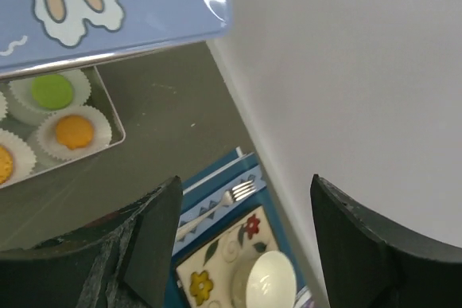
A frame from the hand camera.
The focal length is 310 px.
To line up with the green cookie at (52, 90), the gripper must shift left.
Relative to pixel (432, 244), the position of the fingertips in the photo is higher.
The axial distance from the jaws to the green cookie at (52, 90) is 207mm.
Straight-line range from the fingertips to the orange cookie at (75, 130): 316mm.
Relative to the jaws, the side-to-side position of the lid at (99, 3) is 75mm left.
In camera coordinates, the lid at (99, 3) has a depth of 158mm.
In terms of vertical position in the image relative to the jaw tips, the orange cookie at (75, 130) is further up.
